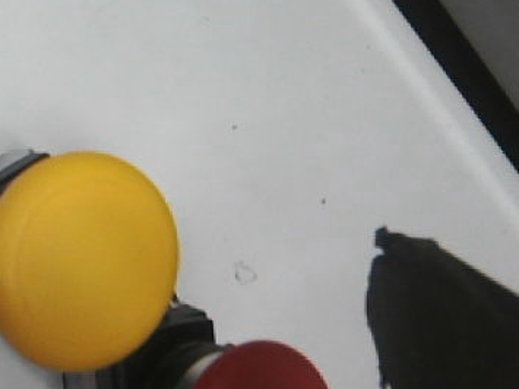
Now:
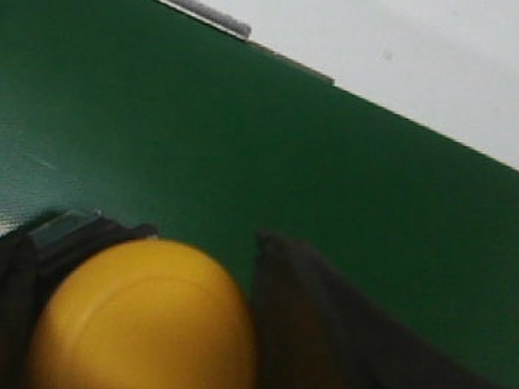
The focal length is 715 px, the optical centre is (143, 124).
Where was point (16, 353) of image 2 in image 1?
on the gripper
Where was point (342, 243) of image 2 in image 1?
out of view
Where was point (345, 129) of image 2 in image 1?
out of view
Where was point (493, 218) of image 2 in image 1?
out of view
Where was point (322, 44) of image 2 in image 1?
out of view
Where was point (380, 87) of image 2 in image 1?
out of view
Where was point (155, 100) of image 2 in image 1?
out of view
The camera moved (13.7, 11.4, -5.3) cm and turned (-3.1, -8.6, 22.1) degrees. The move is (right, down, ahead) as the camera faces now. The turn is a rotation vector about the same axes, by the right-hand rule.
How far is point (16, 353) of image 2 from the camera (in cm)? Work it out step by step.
Match in image 1: it moves with the camera, so can't triangulate
Depth ≈ 10.9 cm
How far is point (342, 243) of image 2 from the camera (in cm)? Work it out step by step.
Match in image 1: out of view, so can't triangulate
Depth ≈ 22.1 cm
